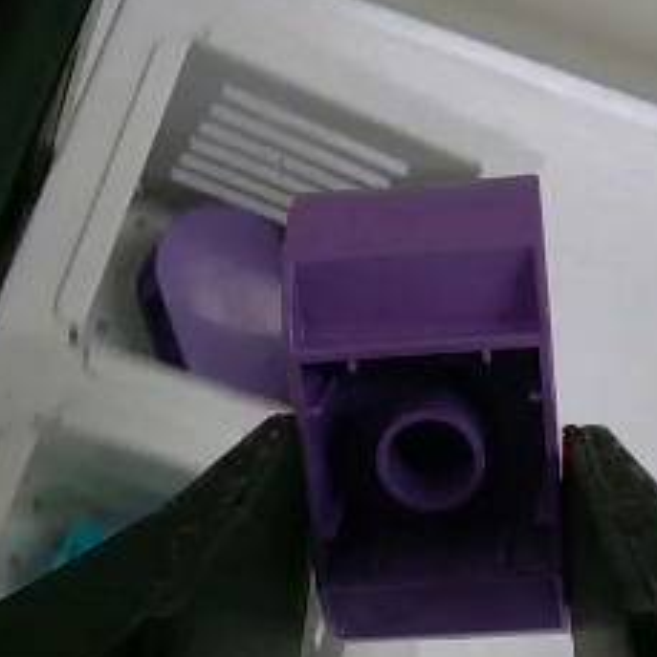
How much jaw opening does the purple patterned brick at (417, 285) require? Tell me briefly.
About 3.2 cm.
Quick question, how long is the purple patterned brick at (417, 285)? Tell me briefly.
Around 5.9 cm long.
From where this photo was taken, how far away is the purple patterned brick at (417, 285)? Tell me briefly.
It's about 13.7 cm away.
